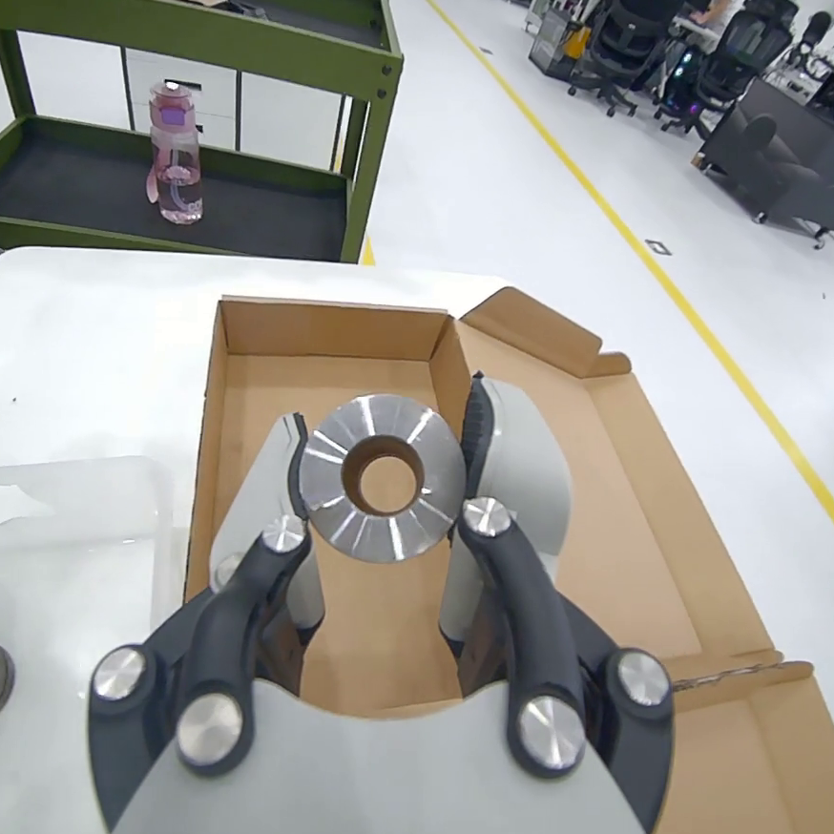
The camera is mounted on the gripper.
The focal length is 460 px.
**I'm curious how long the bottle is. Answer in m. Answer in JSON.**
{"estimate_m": 0.222}

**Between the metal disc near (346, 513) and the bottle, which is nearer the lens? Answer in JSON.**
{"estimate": "metal disc"}

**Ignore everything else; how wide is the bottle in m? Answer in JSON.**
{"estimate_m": 0.075}

